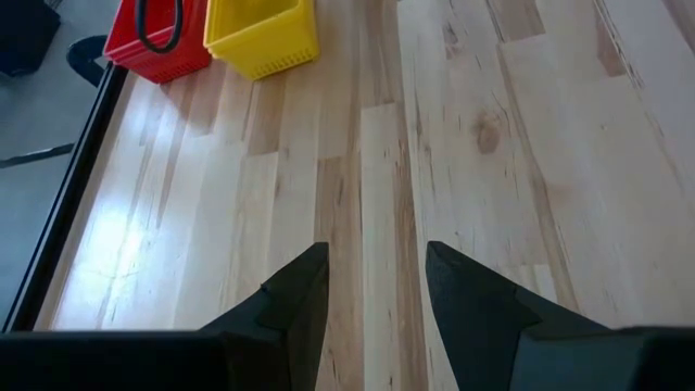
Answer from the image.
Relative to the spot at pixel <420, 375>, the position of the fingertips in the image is higher.
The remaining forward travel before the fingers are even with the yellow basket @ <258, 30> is 12.0 inches.
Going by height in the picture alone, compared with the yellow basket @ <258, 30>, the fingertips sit lower.
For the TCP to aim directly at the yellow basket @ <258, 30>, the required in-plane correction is 4.2 inches to the left and 3.8 inches up.
